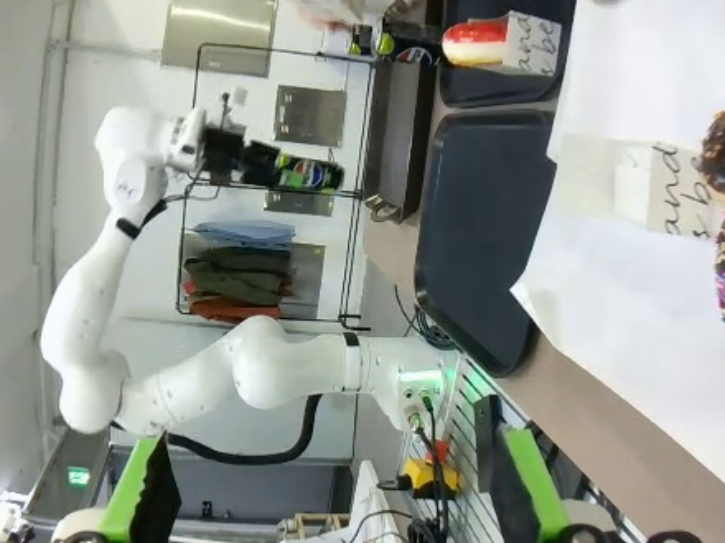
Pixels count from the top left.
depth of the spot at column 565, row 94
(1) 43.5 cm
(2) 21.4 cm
1

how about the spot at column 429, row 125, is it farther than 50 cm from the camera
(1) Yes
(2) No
1

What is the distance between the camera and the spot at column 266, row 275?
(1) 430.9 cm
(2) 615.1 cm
1

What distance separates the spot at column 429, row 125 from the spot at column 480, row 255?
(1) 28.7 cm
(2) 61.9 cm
1

